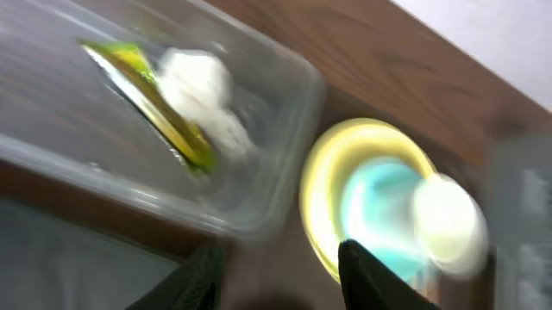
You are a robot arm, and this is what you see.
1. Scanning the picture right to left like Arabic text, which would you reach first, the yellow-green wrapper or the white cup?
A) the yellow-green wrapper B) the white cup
B
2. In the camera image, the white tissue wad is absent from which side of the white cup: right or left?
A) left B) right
B
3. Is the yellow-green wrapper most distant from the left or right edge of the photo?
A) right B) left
A
